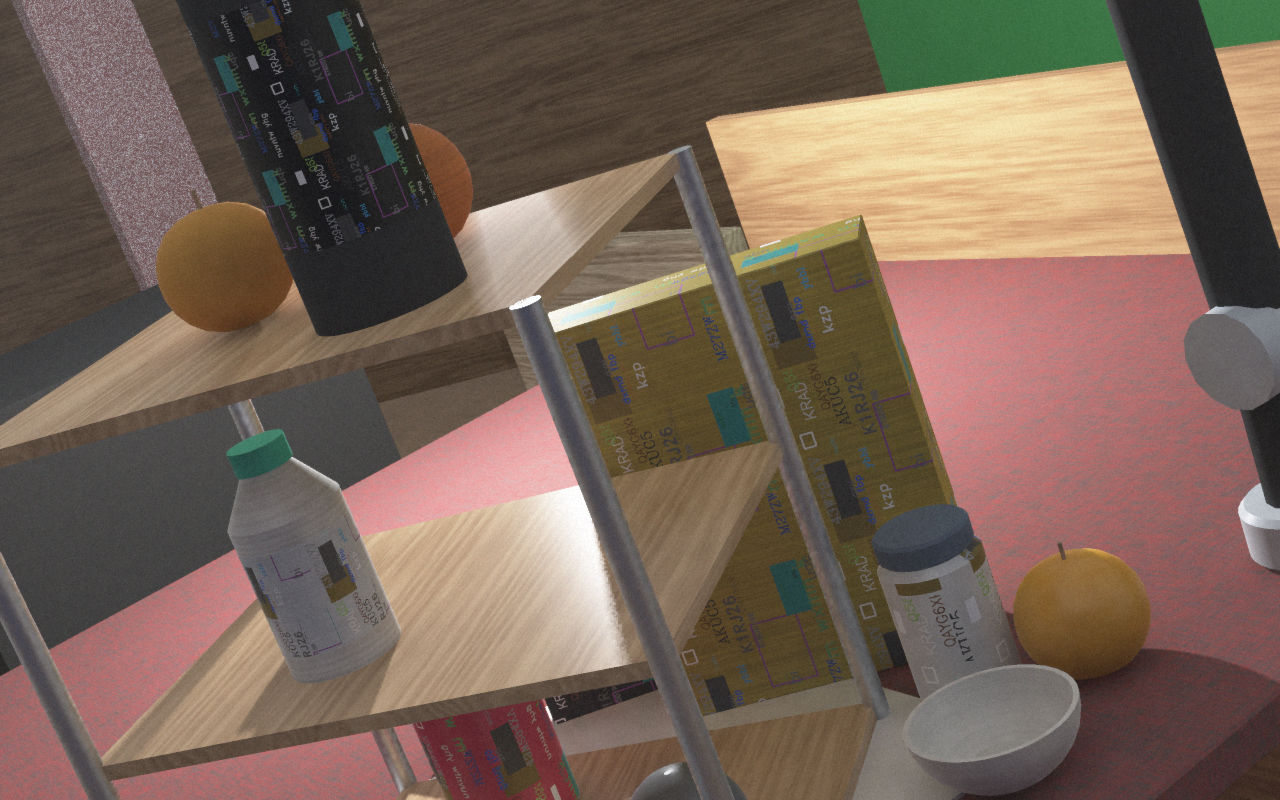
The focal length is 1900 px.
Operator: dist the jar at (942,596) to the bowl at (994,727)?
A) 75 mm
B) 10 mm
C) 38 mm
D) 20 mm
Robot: A
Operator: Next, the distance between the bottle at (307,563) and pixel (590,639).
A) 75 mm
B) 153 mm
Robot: B
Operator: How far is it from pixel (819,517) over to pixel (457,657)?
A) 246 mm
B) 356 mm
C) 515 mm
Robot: A
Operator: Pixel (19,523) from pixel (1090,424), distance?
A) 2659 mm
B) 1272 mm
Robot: B
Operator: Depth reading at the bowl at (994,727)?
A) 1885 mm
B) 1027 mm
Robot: B
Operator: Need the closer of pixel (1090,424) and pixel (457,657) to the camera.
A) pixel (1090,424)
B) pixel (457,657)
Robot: B
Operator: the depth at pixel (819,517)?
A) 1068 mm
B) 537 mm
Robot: A
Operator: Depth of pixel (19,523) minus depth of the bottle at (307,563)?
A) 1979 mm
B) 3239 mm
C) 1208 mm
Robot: C
